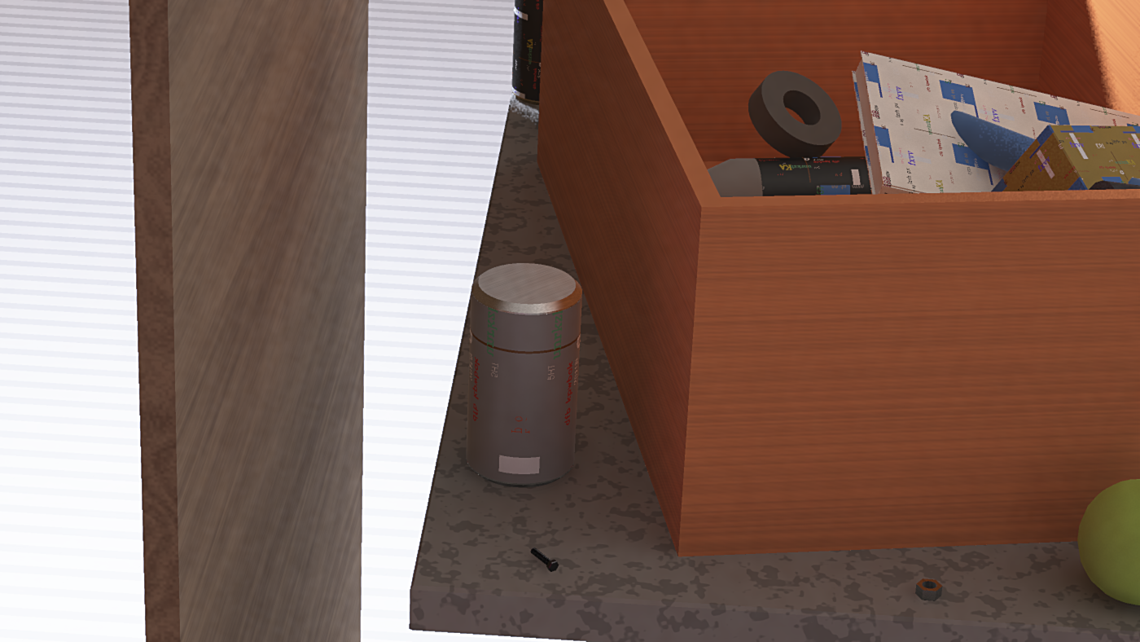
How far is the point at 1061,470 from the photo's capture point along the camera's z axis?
65.62 inches

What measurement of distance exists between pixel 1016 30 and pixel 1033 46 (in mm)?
20

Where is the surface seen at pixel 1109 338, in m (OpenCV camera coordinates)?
(0.308, 0.010, 1.633)

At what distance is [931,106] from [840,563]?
0.34m

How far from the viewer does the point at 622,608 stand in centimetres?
161.0

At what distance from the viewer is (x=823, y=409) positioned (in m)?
1.63

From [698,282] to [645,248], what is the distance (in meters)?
0.16

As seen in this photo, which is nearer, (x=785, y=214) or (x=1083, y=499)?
(x=785, y=214)

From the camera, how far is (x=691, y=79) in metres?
2.16

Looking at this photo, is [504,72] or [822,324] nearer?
[822,324]

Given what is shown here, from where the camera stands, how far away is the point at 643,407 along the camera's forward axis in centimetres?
175.4

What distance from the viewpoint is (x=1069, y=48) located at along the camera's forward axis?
213.1cm

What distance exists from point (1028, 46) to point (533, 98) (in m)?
0.40

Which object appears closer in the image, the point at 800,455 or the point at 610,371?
the point at 800,455

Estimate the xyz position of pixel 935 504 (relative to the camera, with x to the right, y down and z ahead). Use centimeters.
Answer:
(21.3, 10.7, 166.4)

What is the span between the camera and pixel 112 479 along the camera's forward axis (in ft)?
10.68

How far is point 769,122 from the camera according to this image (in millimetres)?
2056

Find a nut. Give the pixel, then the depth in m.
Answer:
[928, 590], 1.618 m

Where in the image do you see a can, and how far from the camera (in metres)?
(523, 374), 1.683 metres
